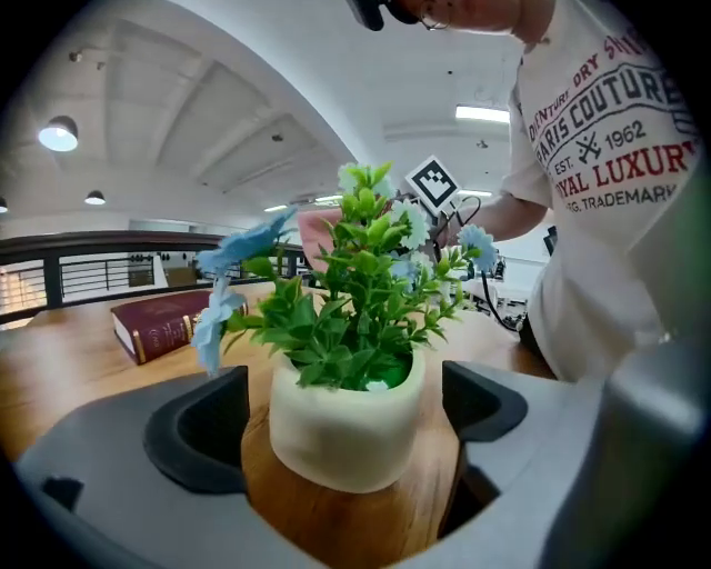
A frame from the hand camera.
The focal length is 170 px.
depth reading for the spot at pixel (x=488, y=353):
0.23 meters.
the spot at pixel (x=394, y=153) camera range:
2.90 meters.
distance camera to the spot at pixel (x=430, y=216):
0.20 meters.
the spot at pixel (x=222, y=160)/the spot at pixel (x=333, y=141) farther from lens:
The spot at pixel (x=222, y=160).
